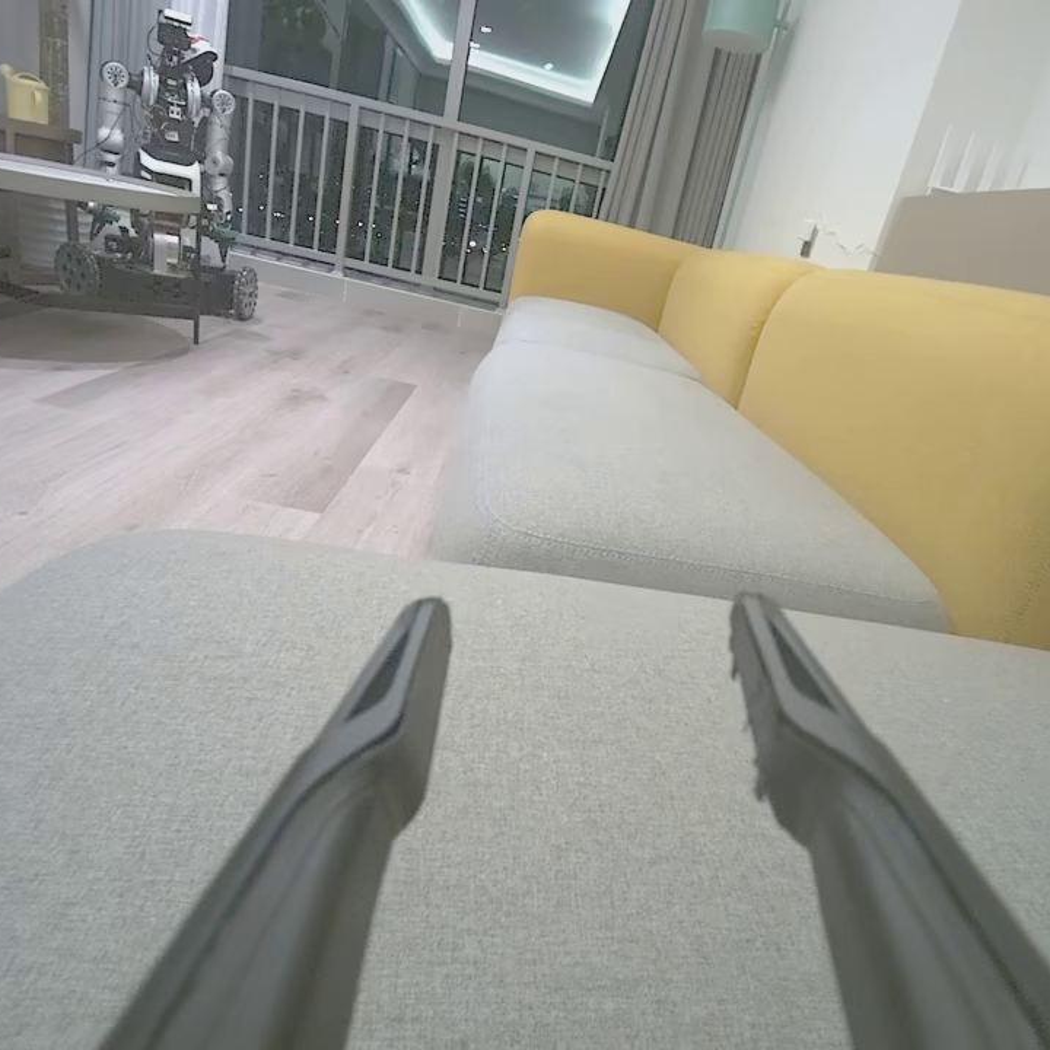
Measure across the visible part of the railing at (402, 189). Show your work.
Actual size ≈ 76.5 cm
Endpoints: (382, 275), (421, 114)
Size in the image = √((421 - 382)² + (275 - 114)²) = 166 px
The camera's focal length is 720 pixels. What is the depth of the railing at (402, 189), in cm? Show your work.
Depth = focal length · actual size / size in the image = 720 · 76.5 / 166 = 331.8 cm
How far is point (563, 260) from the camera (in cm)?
260.4
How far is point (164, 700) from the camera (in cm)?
32.2
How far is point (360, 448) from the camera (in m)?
1.70
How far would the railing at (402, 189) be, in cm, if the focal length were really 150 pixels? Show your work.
Depth = focal length · actual size / size in the image = 150 · 76.5 / 166 = 69.1 cm
